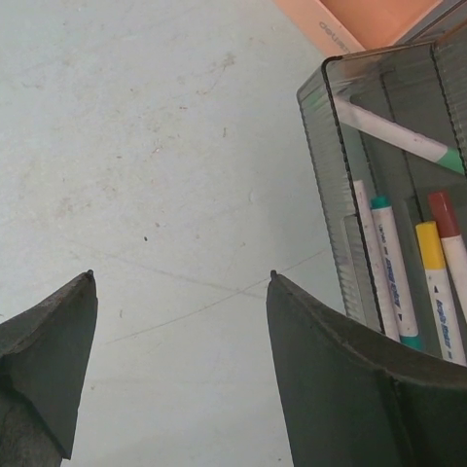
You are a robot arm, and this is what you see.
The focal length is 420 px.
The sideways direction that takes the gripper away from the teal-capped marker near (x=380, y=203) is left.
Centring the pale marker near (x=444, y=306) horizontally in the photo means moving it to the left.
